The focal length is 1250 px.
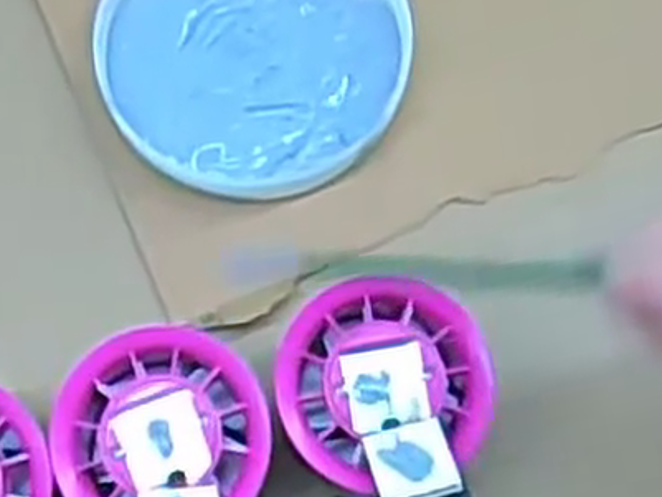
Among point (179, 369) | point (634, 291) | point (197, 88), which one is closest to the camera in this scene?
point (634, 291)

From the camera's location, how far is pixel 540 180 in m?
0.41

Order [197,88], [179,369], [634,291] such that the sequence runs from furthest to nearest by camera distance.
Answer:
[197,88]
[179,369]
[634,291]

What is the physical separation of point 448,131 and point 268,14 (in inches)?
2.82

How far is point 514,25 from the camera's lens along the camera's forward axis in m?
0.43

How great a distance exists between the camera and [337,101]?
1.323 feet

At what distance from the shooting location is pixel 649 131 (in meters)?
0.41

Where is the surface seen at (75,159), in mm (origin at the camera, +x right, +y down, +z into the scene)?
(-84, -29, 402)

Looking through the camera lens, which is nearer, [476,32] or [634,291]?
[634,291]

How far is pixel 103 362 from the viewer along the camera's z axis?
1.087ft

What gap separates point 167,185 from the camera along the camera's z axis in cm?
39.8

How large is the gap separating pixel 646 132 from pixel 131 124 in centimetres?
16.6

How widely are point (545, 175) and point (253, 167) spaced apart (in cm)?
9.5

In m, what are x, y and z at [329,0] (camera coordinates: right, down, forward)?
(0.000, -0.083, 0.415)

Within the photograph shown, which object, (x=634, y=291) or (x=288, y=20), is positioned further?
(x=288, y=20)

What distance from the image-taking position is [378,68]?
0.41 meters

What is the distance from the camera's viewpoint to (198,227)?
1.296ft

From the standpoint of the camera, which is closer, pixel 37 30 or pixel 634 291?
pixel 634 291

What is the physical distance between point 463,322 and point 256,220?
9.0 centimetres

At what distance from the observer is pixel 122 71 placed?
39.9 cm

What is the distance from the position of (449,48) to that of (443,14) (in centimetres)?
1.3

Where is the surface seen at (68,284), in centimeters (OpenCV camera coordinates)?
(-8.3, 1.2, 39.3)

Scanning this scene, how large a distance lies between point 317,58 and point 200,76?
39mm
